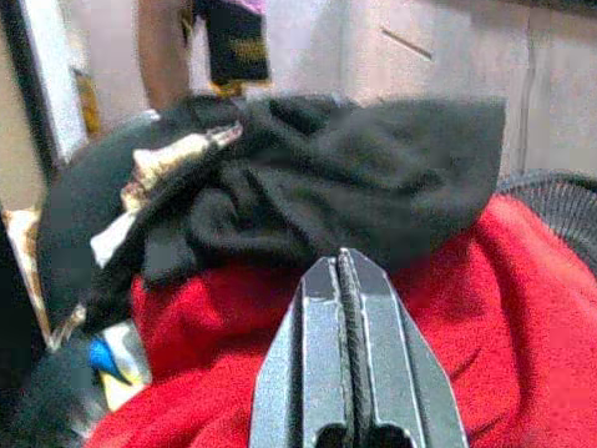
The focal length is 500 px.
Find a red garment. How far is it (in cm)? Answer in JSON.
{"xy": [542, 361], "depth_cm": 18.2}
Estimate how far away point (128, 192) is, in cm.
38.8
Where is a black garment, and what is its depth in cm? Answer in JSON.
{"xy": [324, 176], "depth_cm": 18.9}
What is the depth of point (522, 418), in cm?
17.8
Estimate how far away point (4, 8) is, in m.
0.91
